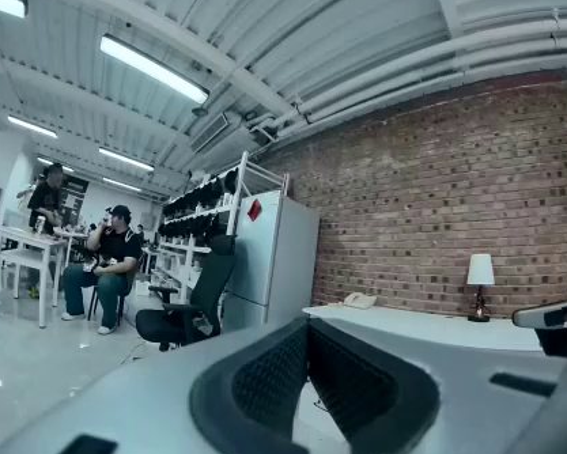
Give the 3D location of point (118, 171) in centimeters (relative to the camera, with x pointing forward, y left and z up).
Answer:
(454.4, 430.3, 138.4)

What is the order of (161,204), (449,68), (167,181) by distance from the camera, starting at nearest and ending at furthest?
(449,68) → (167,181) → (161,204)

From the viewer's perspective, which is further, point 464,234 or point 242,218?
point 242,218

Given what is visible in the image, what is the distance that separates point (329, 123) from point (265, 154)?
1128mm

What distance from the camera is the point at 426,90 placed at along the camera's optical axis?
4.357 feet

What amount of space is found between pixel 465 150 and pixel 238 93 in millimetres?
2427

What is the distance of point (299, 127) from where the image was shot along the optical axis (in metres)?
2.106

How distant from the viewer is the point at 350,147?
6.093 ft

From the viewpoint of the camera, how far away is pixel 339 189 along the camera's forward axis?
1.847m

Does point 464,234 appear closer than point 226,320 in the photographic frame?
Yes

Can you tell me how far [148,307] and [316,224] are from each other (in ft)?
8.837

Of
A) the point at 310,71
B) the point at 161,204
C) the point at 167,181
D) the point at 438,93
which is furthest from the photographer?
the point at 161,204

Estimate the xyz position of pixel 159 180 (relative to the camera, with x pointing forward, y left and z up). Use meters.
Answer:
(4.851, 3.194, 1.178)

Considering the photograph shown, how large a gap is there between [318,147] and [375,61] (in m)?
1.066

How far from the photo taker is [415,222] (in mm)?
1296

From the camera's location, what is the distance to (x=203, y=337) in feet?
4.011

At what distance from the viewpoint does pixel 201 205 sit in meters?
2.477

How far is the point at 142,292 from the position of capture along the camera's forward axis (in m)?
3.216

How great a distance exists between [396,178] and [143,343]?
2671mm

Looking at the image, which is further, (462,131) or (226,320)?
(226,320)

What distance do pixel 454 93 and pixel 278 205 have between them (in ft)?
5.763

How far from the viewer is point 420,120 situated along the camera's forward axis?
1369 mm

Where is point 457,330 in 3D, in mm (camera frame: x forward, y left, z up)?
(705, -794, -498)
